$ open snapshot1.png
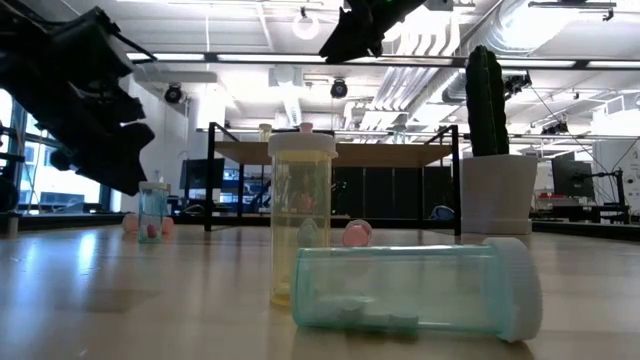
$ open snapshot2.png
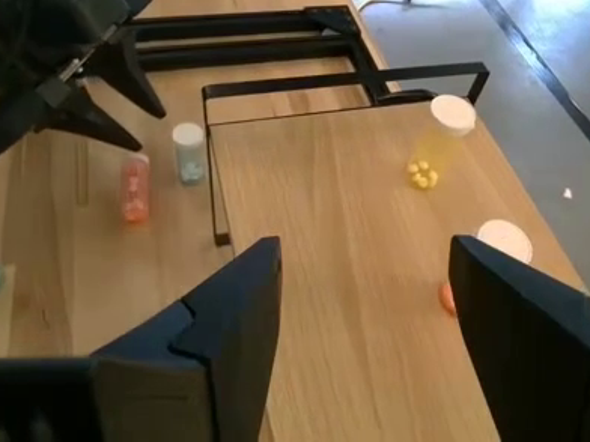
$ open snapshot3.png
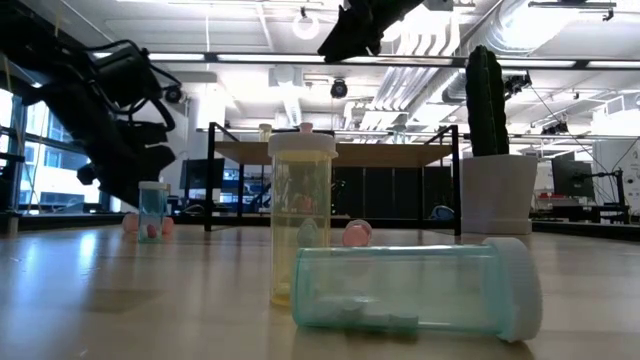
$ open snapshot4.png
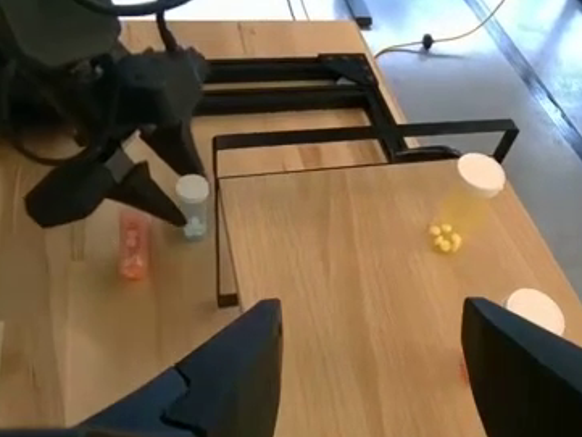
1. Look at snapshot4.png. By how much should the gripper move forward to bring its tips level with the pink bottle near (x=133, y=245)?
307 millimeters
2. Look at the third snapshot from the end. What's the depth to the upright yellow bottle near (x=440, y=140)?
282 millimeters
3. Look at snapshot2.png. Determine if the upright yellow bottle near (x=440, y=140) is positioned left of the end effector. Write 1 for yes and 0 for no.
0
